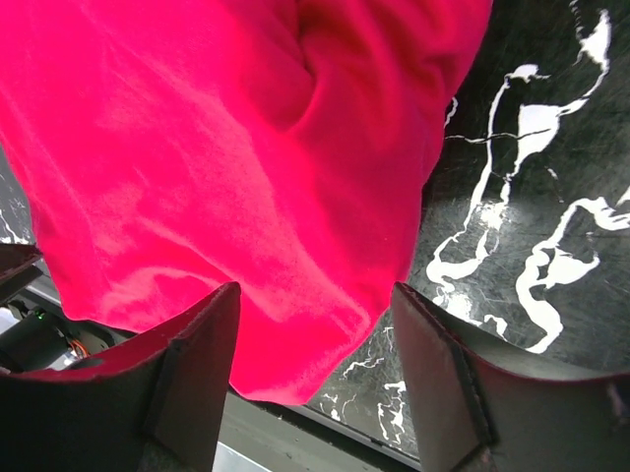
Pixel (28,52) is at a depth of 23 cm.
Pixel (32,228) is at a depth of 35 cm.
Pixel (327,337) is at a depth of 19 cm.
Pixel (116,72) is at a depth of 20 cm.
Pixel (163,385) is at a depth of 7 cm.
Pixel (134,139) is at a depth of 22 cm.
